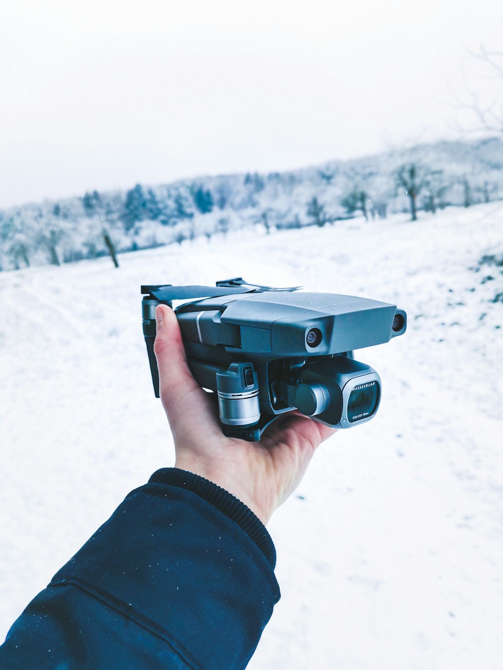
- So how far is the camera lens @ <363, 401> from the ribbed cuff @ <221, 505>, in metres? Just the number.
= 0.116
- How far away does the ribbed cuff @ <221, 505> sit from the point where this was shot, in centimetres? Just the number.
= 30.1
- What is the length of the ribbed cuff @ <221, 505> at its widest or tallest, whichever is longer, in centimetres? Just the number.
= 9.0
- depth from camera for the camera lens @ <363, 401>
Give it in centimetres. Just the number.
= 32.1
